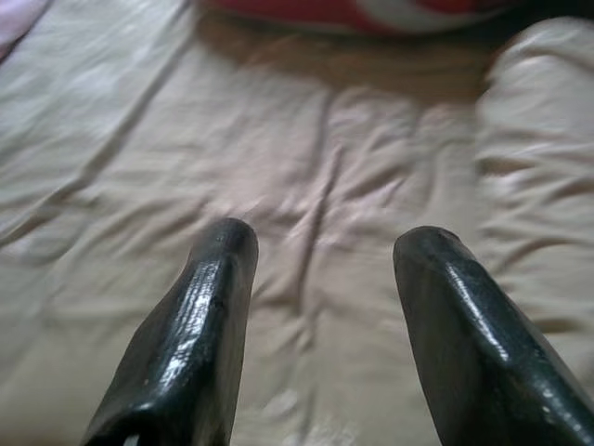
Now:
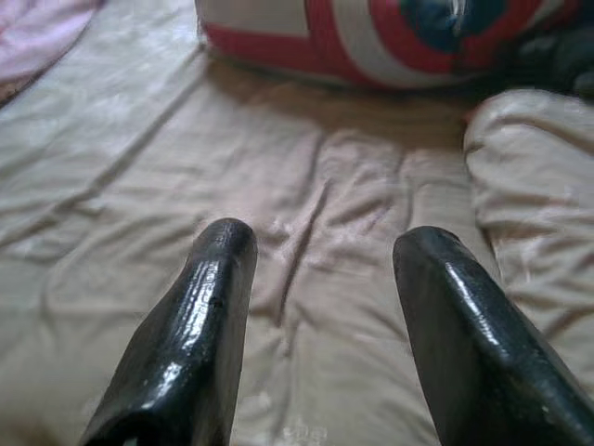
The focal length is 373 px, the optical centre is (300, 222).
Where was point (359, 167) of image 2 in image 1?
[373, 130]
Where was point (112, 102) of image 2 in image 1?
[96, 74]
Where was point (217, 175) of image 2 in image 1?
[218, 150]
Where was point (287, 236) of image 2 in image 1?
[300, 215]
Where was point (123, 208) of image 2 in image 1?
[120, 196]
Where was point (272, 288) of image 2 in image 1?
[288, 274]
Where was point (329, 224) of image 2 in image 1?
[345, 198]
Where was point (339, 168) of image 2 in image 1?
[351, 132]
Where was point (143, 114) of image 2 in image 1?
[131, 86]
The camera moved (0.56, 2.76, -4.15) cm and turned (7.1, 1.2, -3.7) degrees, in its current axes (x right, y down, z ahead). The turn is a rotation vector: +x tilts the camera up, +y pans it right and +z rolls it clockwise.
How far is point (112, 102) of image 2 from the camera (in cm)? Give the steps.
In image 1: (96, 74)
Lens distortion: small
With the camera's turn undone = (96, 74) rotated by (-7.1, -1.2, 3.7) degrees = (103, 111)
Parallax in x = 103 − 112 = -9 px, too small to triangulate
Depth by eye ≈ 64.0 cm
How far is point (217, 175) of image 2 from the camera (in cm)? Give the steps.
In image 1: (218, 150)
Lens distortion: small
With the camera's turn undone = (218, 150) rotated by (-7.1, -1.2, 3.7) degrees = (215, 192)
Parallax in y = 192 − 175 = 17 px
Pixels from centre = 192 − 222 = -30 px
Depth = (focal length × move down − pixels from centre × move ahead) / parallax = (373 × 2.76 − (-30) × (-4.15)) / 17 = (1029.48 − 124.5) / 17 = 904.98 / 17 = 53.2 cm
